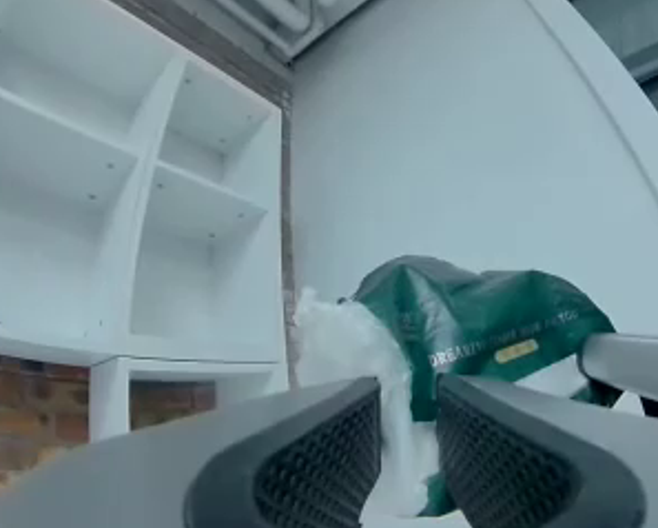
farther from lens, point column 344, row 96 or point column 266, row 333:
Point column 344, row 96
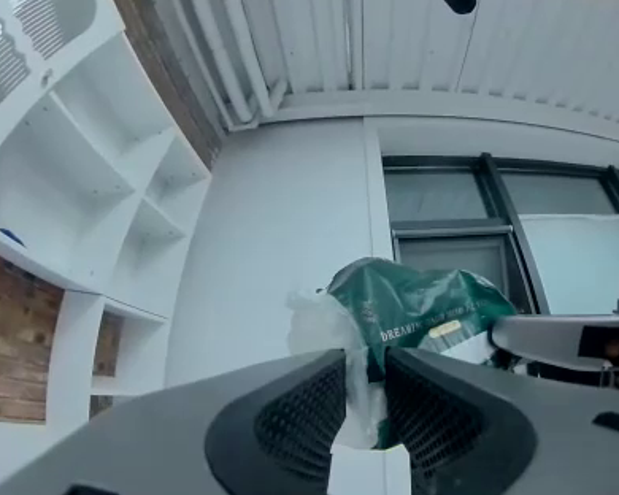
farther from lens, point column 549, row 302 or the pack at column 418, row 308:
Point column 549, row 302
